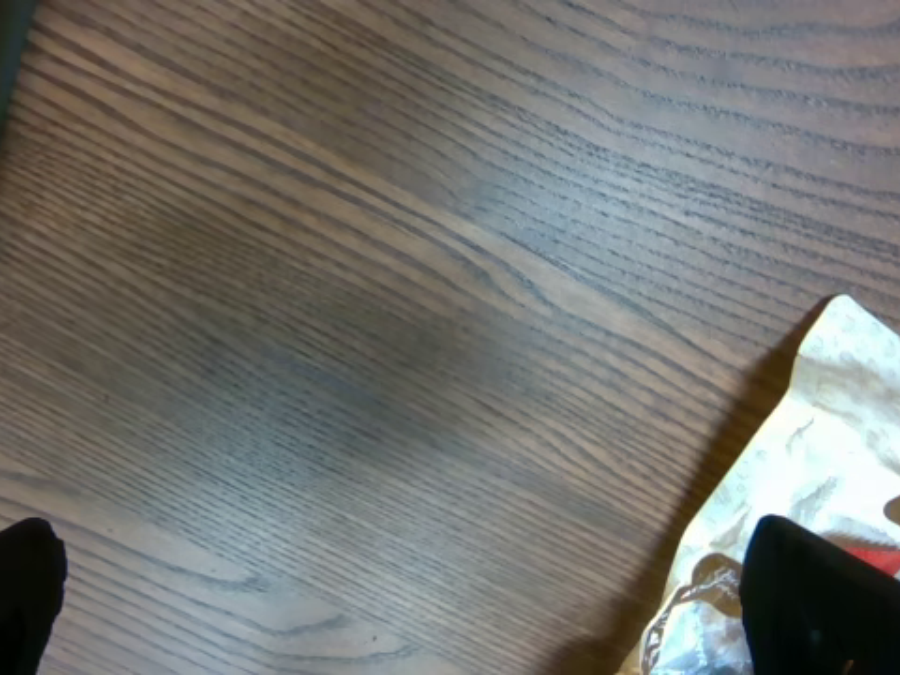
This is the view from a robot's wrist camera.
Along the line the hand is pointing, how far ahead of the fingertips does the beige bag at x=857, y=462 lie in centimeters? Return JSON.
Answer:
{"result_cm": 8.3}
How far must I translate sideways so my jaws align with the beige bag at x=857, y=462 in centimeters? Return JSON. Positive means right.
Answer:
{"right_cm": 15.0}
